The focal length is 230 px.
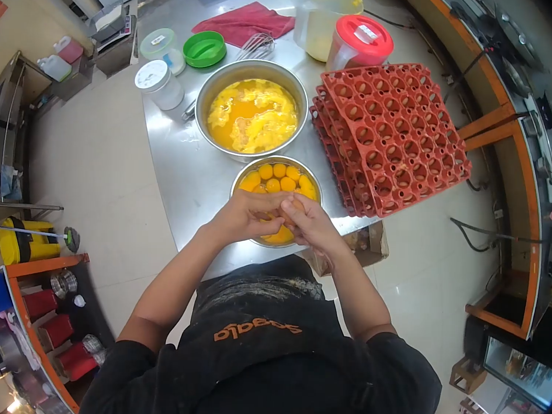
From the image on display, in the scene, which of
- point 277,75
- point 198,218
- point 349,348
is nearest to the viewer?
point 349,348

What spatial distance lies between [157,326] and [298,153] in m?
0.496

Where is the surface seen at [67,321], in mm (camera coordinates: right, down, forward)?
(-1840, 1040, 1162)

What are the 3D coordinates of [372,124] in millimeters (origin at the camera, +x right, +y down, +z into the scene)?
(177, -149, 365)

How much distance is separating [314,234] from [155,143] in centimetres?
48.4

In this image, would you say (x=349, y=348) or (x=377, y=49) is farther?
(x=377, y=49)

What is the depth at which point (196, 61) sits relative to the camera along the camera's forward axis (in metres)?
0.538

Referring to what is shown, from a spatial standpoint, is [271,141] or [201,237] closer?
[201,237]

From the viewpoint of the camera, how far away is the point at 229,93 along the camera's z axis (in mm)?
501

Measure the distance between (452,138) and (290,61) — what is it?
0.504m

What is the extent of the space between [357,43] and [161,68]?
0.442 metres

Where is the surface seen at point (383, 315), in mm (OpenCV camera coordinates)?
(205, 203, 357)

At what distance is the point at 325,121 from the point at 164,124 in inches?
16.76

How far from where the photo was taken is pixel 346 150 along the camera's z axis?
1.396 ft

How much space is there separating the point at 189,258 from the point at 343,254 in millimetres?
257

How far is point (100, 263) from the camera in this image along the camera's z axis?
4.801 feet

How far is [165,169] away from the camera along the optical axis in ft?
1.783

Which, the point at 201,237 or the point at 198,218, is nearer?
the point at 201,237

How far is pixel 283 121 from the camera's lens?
0.503 m

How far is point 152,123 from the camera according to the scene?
54.9 cm

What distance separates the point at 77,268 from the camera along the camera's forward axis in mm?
1336

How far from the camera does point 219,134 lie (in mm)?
491

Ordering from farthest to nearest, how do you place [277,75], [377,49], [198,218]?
1. [198,218]
2. [277,75]
3. [377,49]
